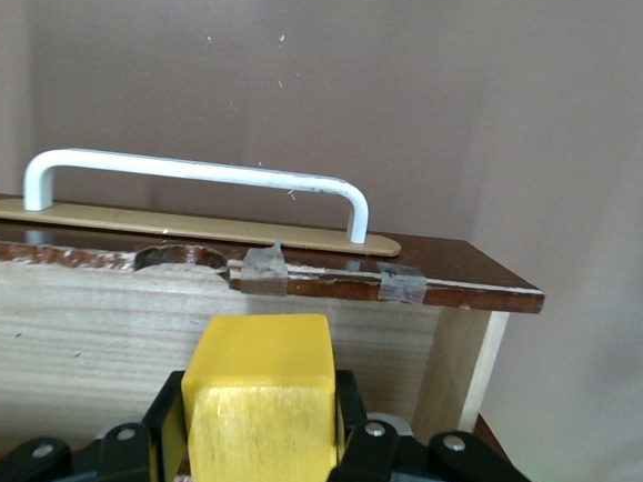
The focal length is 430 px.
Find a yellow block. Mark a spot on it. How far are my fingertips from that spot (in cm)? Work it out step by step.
Where the fingertips would meet: at (262, 390), depth ≈ 16.4 cm
Yellow block: at (257, 404), depth ≈ 12.8 cm
Ahead = object depth - fingertip depth = 12.8 - 16.4 = -3.6 cm
Right of the fingertips ≈ 0.1 cm
Down from the fingertips ≈ -0.8 cm
Straight-line distance = sqrt(ahead^2 + right^2 + down^2) = sqrt((-3.6)^2 + 0.1^2 + (-0.8)^2) = 3.7 cm
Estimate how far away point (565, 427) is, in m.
0.455
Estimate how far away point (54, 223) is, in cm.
19.7
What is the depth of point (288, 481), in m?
0.133
